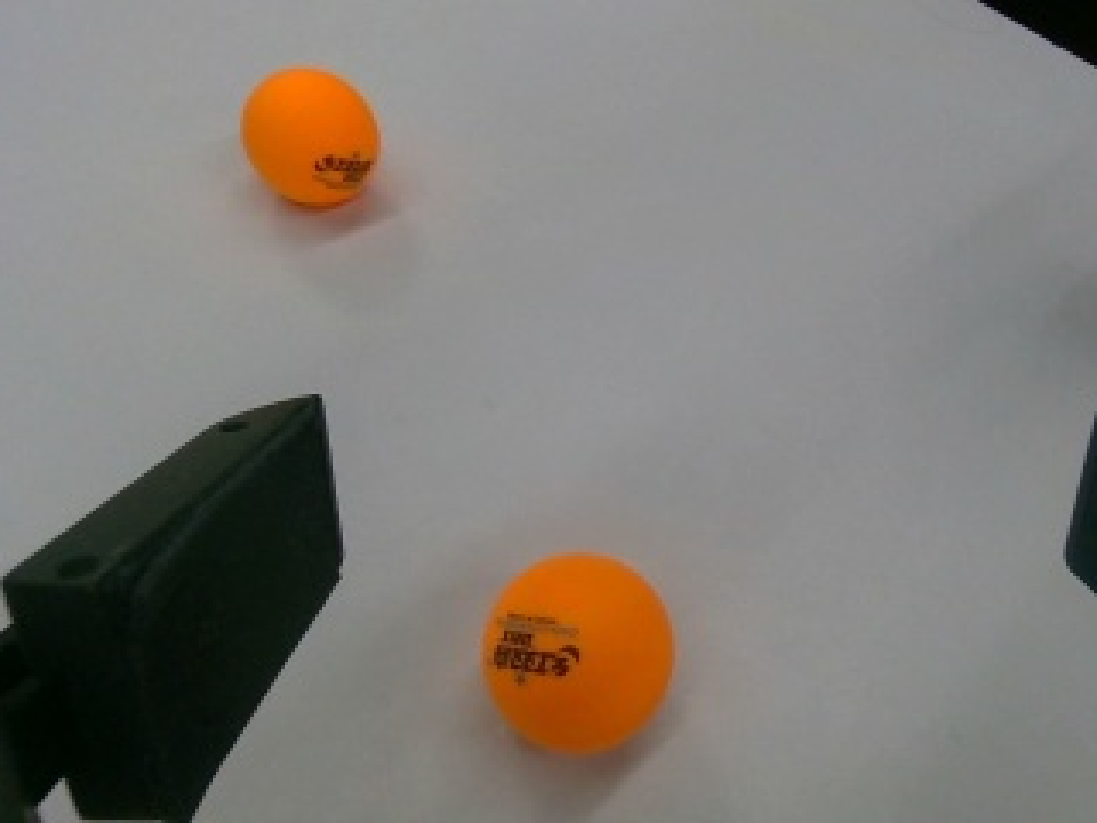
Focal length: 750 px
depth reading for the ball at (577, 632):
14.0 cm
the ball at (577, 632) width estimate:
3.7 cm
